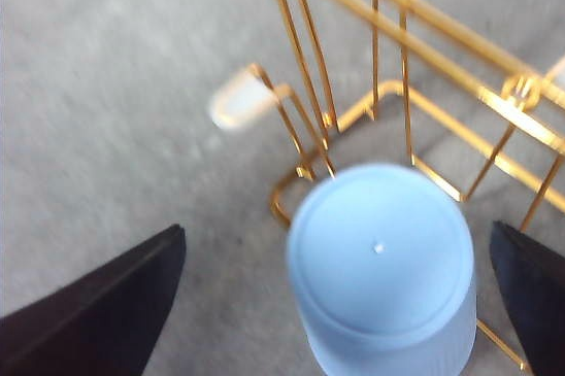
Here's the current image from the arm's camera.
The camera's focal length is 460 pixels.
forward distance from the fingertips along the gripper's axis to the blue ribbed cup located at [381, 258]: 11 mm
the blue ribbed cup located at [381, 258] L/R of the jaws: right
